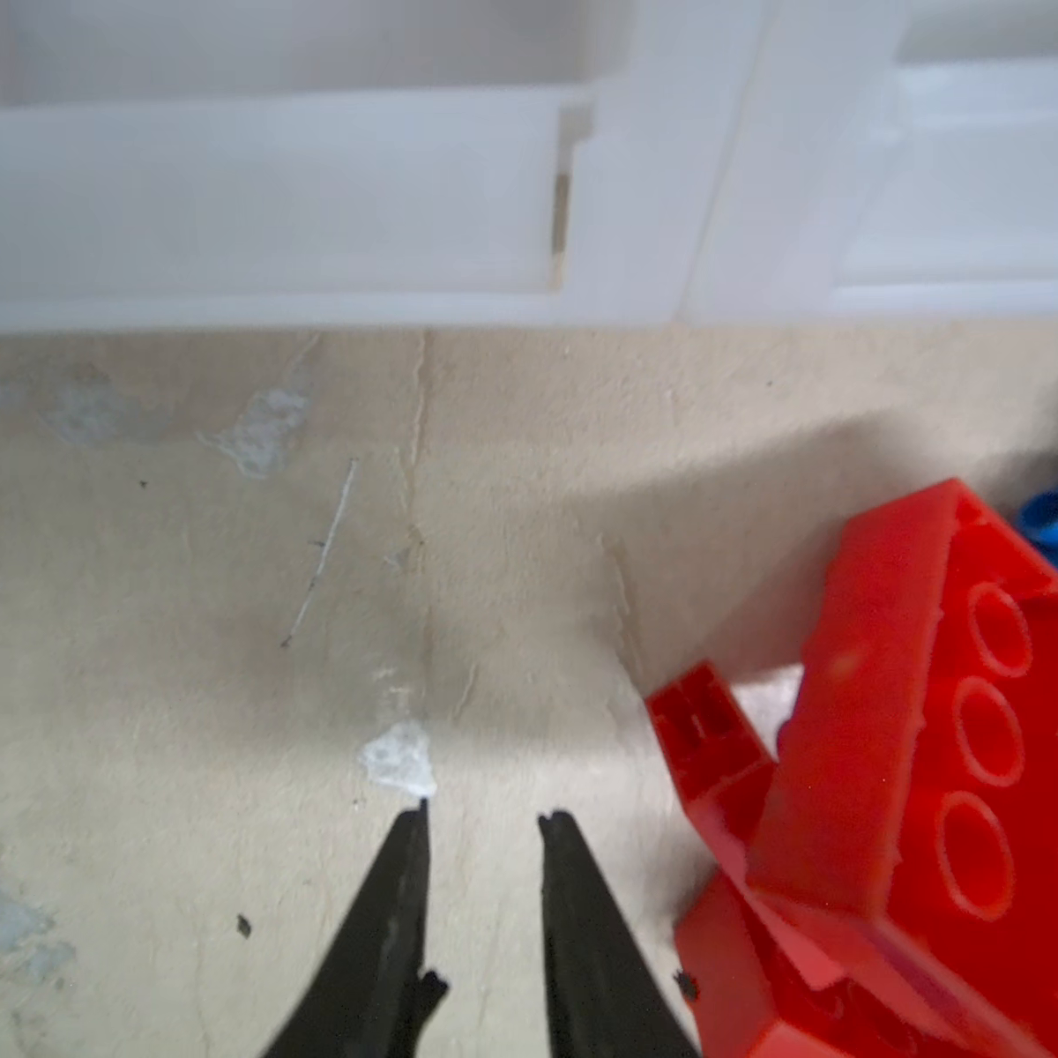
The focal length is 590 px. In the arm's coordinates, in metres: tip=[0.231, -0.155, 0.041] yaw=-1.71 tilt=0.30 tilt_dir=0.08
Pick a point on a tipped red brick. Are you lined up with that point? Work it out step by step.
Tipped red brick: at (955, 733)
Spot straight below the gripper: (488, 742)
Gap right in the picture ~ 0.062 m
Gap up in the picture ~ 0.027 m
Picture right, in the arm's axes = (cos(yaw), sin(yaw)) = (cos(-1.71), sin(-1.71)) = (-0.139, -0.990)
Picture up, in the arm's axes = (-sin(yaw), cos(yaw)) = (0.990, -0.139)
Move = gap right * picture right + gap up * picture up = 0.062 * (-0.139, -0.990) + 0.027 * (0.990, -0.139) = (0.018, -0.065) m
New position = tip + move = (0.231, -0.155) + (0.018, -0.065) = (0.249, -0.220) m
Distance to move = sqrt(0.018**2 + (-0.065)**2) = 0.067 m
Lined up (within 0.02 m)? 0.067 >= 0.02, so no
